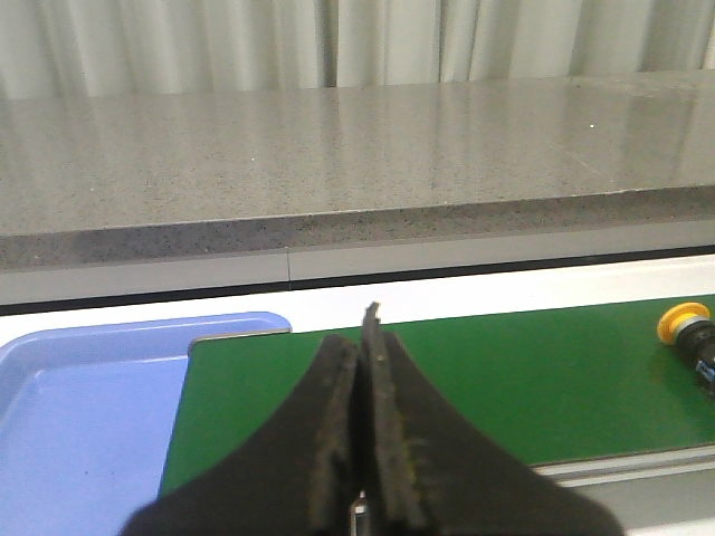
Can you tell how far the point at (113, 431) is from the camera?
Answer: Close to 43.5 cm.
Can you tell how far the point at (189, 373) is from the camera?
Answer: Close to 39.5 cm.
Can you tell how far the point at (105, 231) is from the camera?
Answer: Close to 55.6 cm.
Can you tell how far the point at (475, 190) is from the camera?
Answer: Close to 63.9 cm.
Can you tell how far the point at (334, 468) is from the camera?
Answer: Close to 7.2 cm.
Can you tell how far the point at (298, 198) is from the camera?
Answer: Close to 61.9 cm.
